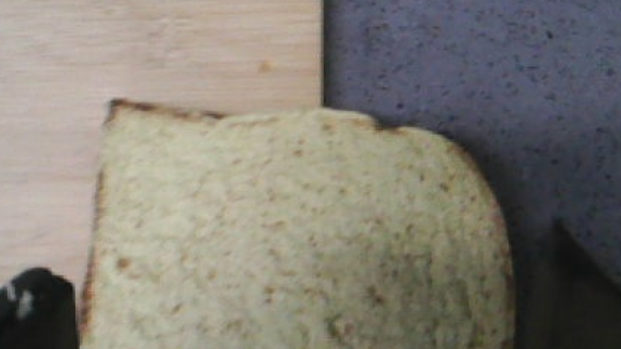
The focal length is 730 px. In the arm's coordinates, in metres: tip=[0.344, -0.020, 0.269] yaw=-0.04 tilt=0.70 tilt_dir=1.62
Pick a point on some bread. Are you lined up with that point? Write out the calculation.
Bread: pixel (299, 299)
Where the gripper would land if lowered vertically: (331, 343)
Offset right in the picture ≈ -0.010 m
Offset up in the picture ≈ 0.014 m
Picture right, in the arm's axes = (cos(yaw), sin(yaw)) = (cos(-0.04), sin(-0.04)) = (0.999, -0.040)
Picture up, in the arm's axes = (-sin(yaw), cos(yaw)) = (0.040, 0.999)
Move = offset right × picture right + offset up × picture up = -0.010 × (0.999, -0.040) + 0.014 × (0.040, 0.999) = (-0.009, 0.014) m
New position = tip + move = (0.344, -0.020) + (-0.009, 0.014) = (0.335, -0.006) m
Length of the move = √((-0.009)² + 0.014²) = 0.017 m
Lined up (within 0.02 m)? 0.017 < 0.02, so yes
